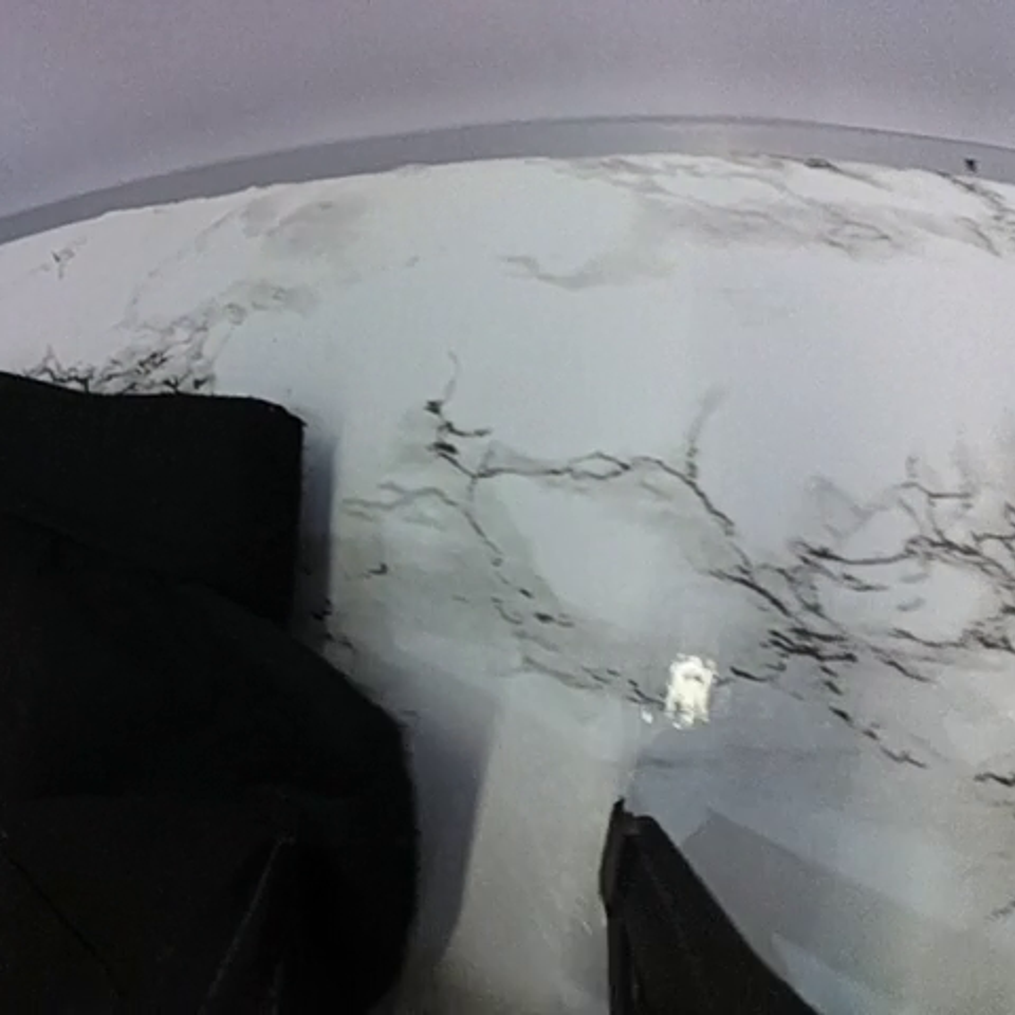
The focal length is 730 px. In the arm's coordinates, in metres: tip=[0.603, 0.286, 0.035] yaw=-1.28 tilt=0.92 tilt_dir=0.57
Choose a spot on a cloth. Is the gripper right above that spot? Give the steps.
Cloth: pixel (98, 624)
Going straight down, the gripper lands at: (482, 860)
Gap right in the image ≈ -0.072 m
Gap up in the image ≈ 0.042 m
Image right, in the arm's axes = (cos(yaw), sin(yaw)) = (cos(-1.28), sin(-1.28)) = (0.287, -0.958)
Image up, in the arm's axes = (-sin(yaw), cos(yaw)) = (0.958, 0.287)
Move = gap right × image right + gap up × image up = -0.072 × (0.287, -0.958) + 0.042 × (0.958, 0.287) = (0.020, 0.081) m
Goal = tip + move = (0.603, 0.286) + (0.020, 0.081) = (0.623, 0.367) m
Distance to move = √(0.020² + 0.081²) = 0.083 m
Lined up (within 0.02 m)? 0.083 ≥ 0.02, so no
